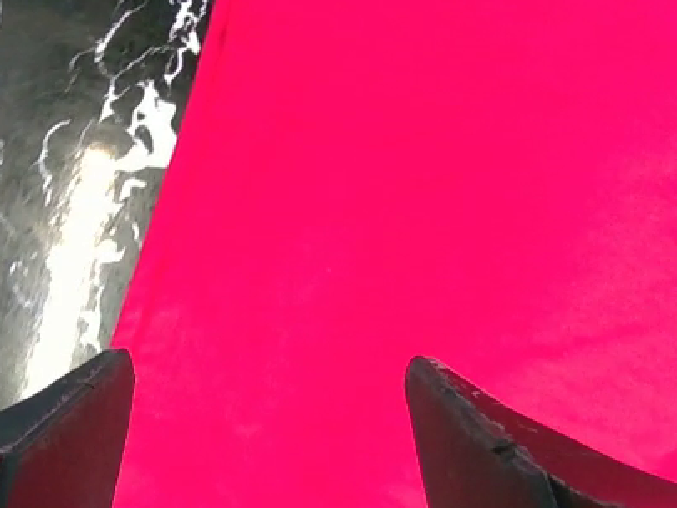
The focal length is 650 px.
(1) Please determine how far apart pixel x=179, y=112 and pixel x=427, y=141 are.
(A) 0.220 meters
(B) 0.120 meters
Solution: B
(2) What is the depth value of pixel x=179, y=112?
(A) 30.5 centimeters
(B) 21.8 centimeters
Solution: A
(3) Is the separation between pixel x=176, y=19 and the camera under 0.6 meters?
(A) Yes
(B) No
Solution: A
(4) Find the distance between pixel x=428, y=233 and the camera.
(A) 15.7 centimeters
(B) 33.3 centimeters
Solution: B
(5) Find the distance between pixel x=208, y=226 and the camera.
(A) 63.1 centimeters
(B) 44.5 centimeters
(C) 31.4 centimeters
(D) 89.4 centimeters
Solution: C
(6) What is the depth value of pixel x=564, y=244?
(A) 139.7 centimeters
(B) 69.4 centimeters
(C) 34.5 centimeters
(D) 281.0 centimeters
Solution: C
